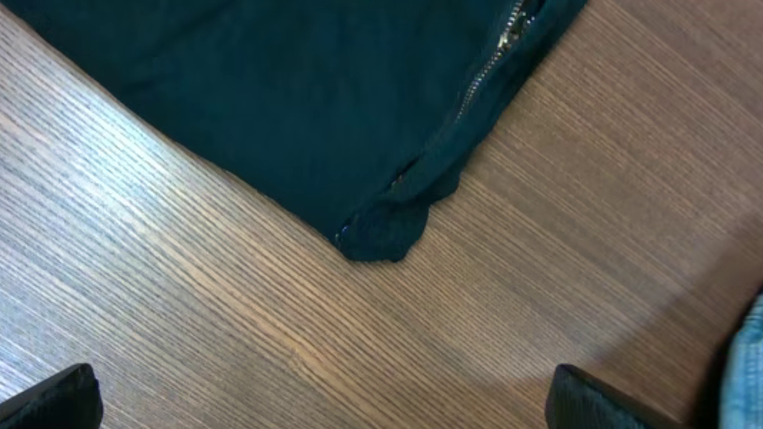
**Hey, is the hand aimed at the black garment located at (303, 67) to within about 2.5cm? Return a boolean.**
false

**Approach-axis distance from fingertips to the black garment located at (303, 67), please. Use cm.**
13.4cm

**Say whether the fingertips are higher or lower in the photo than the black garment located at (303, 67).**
lower

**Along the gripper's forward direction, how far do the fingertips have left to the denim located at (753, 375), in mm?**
114mm

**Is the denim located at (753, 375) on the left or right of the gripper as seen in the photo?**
right

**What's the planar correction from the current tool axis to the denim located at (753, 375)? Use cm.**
22.7cm right, 10.7cm down

